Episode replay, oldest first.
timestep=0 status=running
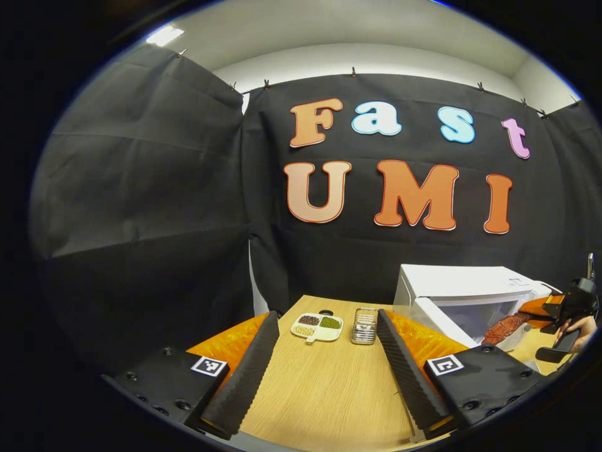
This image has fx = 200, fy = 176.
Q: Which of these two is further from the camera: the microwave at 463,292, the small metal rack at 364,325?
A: small metal rack
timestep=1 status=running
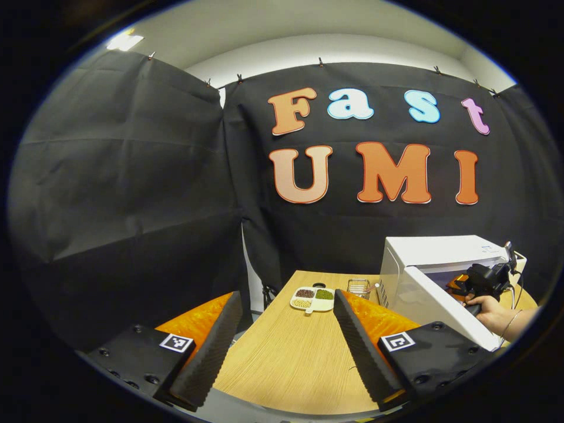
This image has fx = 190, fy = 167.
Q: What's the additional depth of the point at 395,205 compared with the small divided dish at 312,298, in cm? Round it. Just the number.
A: 14
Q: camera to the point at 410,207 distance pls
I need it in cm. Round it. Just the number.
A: 72
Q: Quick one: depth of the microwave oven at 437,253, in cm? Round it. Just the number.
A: 37
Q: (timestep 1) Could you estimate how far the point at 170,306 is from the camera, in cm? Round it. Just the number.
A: 55
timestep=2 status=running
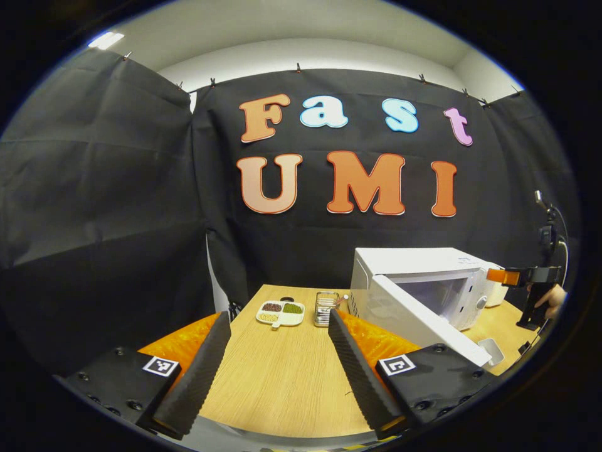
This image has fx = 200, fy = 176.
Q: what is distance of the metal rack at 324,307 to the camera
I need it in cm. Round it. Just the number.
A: 61
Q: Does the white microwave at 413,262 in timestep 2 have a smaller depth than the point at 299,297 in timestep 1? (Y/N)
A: Y
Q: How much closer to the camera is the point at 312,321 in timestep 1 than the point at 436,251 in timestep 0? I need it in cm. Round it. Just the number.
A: 21
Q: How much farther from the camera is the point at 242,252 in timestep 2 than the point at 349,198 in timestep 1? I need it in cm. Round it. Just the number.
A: 23
